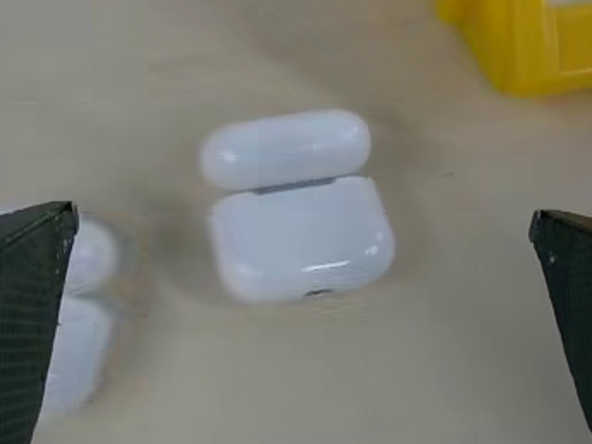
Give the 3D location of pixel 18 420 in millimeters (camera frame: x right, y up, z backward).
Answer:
(-32, -23, -77)

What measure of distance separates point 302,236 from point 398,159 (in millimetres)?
56

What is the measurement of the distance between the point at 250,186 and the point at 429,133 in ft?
0.234

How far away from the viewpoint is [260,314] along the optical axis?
0.191 m

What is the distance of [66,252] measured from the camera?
98 mm

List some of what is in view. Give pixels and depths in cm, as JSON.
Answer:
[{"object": "free case", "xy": [295, 203], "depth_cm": 19.8}]

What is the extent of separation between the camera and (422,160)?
9.05 inches

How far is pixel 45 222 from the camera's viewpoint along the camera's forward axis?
0.290ft

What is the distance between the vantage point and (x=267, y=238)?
0.626 feet

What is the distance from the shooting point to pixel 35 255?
0.084 m

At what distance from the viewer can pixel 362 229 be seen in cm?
19.4

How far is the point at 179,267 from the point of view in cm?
19.9

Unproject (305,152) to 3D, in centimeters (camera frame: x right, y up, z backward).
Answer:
(0.3, 2.1, -20.7)

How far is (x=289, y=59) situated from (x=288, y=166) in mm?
70

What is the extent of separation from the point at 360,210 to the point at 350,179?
1.2 cm
